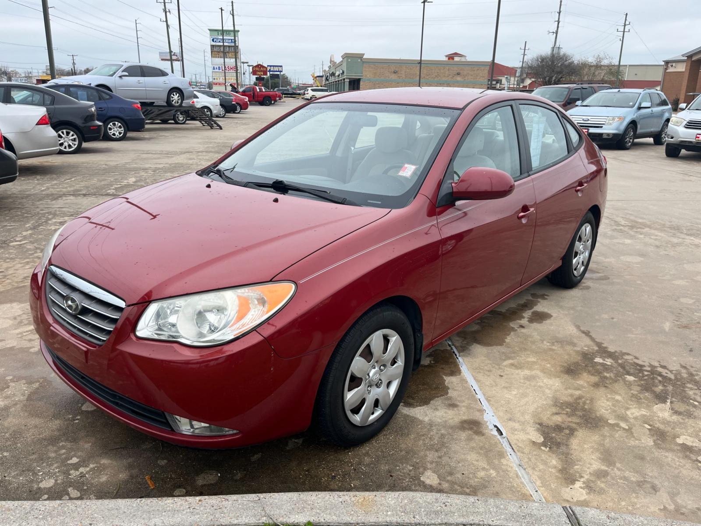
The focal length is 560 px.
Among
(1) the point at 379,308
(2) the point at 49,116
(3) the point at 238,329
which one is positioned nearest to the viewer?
(3) the point at 238,329

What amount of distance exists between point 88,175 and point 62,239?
7707 millimetres

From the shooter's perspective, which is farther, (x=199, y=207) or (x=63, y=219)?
(x=63, y=219)

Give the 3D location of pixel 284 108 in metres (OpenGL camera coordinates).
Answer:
(-5.07, 11.79, -42.66)

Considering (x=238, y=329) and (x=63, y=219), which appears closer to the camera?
(x=238, y=329)

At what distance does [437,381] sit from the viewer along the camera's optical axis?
10.6ft

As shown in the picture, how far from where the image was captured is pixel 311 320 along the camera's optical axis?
2.13 metres

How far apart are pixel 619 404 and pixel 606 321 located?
1.24 meters

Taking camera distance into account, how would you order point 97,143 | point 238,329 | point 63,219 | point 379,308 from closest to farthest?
point 238,329
point 379,308
point 63,219
point 97,143

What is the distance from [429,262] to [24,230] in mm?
5188

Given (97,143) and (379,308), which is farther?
(97,143)

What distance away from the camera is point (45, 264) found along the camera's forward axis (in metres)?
2.64

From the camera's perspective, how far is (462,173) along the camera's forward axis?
3107 millimetres

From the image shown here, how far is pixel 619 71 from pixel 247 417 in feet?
213

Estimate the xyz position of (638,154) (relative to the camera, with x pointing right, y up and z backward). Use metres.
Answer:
(7.55, 2.84, -14.67)

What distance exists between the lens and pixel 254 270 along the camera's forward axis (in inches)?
85.4

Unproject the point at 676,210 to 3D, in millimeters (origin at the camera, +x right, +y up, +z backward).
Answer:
(4691, 760, -8047)

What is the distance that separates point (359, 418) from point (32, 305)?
1.62m

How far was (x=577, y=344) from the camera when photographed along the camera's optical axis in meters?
3.78

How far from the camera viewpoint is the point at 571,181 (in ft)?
13.7

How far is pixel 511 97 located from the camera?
375 cm

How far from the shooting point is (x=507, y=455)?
260 centimetres

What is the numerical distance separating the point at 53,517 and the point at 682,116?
50.1 feet
